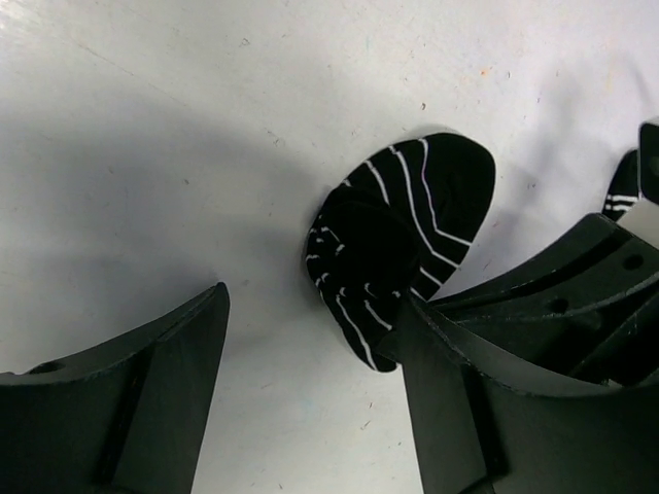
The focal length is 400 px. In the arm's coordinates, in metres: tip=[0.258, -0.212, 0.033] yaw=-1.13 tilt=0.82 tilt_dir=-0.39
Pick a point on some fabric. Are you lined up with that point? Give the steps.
Fabric: at (392, 232)
Where the gripper would land, going straight down: (278, 275)
Error right in the picture ≈ 0.049 m
Error up in the picture ≈ 0.015 m
Picture right, in the arm's axes = (cos(yaw), sin(yaw)) = (cos(-1.13), sin(-1.13)) = (0.427, -0.904)
Picture up, in the arm's axes = (-sin(yaw), cos(yaw)) = (0.904, 0.427)
Move = error right · picture right + error up · picture up = 0.049 · (0.427, -0.904) + 0.015 · (0.904, 0.427) = (0.034, -0.038) m
Target = tip + move = (0.258, -0.212) + (0.034, -0.038) = (0.292, -0.250) m
Distance to move = √(0.034² + (-0.038)²) = 0.051 m
Lined up (within 0.02 m)? 0.051 ≥ 0.02, so no
